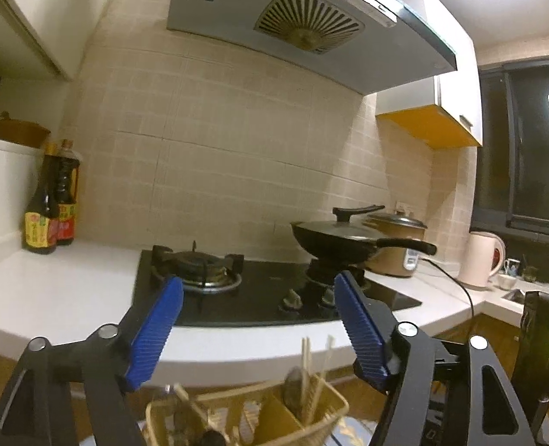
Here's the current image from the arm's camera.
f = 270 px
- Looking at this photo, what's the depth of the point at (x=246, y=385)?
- 34.0 cm, roughly.
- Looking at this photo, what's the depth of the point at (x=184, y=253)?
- 63.5 cm, roughly.
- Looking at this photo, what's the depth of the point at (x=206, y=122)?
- 81.7 cm, roughly.
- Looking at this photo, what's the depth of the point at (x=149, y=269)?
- 57.4 cm, roughly.
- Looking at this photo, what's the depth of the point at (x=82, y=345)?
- 6.1 cm, roughly.
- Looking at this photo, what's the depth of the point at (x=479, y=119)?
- 99.0 cm, roughly.
